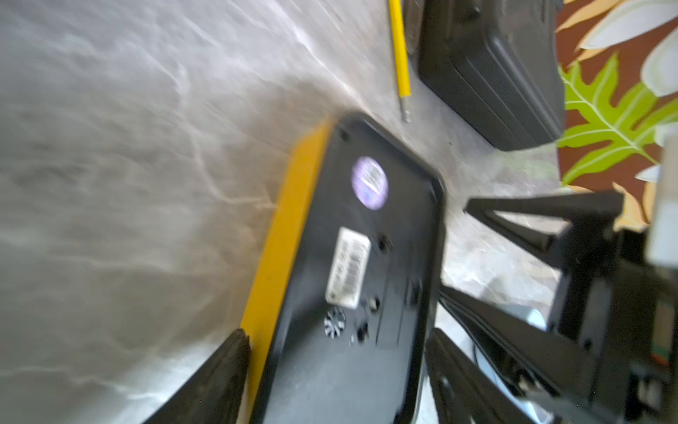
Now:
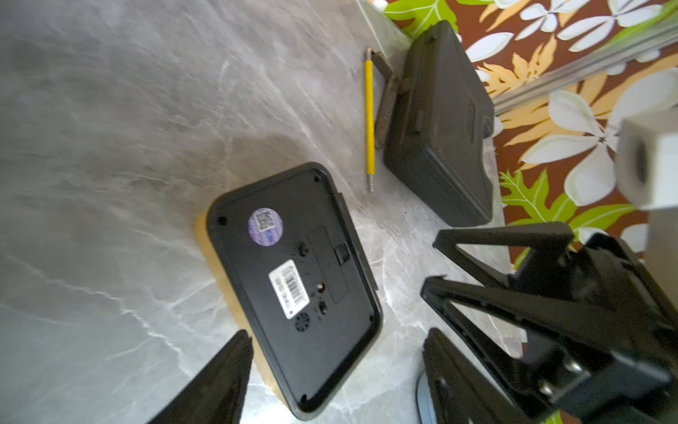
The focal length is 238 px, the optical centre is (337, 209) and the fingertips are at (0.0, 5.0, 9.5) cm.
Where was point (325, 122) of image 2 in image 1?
[331, 21]
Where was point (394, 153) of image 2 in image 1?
[436, 57]
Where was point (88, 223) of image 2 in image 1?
out of view
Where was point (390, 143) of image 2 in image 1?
[426, 43]
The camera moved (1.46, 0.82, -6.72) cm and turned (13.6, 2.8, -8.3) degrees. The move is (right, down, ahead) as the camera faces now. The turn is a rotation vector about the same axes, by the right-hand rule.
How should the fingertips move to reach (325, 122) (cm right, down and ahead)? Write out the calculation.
In image 1: (331, 21)
Lens distortion: small
Without the rotation = (331, 21) rotated by (-13.6, -2.8, 8.3) degrees = (341, 100)
Parallax in y = 100 - 122 = -22 px
Pixels from centre = 100 - 209 = -109 px
Depth = (focal length · move down - pixels from centre · move ahead) / parallax = (238 · 0.82 - (-109) · (-6.72)) / (-22) = (195.16 - 732.48) / (-22) = -537.32 / (-22) = 24.4 cm
Right of the camera ≈ -1.3 cm
Down from the camera ≈ -8.4 cm
From the fingertips = (right, down, depth) - fingertips = (-1.3, -8.4, 24.4) - (0.0, 5.0, 9.5) = (-1.3, -13.4, 14.9) cm
If I closed now, would that point be between the fingertips? no
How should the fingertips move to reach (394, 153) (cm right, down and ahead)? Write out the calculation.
In image 1: (436, 57)
Lens distortion: small
Without the rotation = (436, 57) rotated by (-13.6, -2.8, 8.3) degrees = (428, 142)
Parallax in x = 428 - 394 = 34 px
Pixels from centre = 428 - 337 = 91 px
Depth = (focal length · move right - pixels from centre · move ahead) / parallax = (238 · 1.46 - 91 · (-6.72)) / 34 = (347.48 - (-611.52)) / 34 = 959 / 34 = 28.2 cm
Right of the camera ≈ 6.7 cm
Down from the camera ≈ -6.3 cm
From the fingertips = (right, down, depth) - fingertips = (6.7, -6.3, 28.2) - (0.0, 5.0, 9.5) = (6.7, -11.3, 18.7) cm
If I closed now, would that point be between the fingertips? no
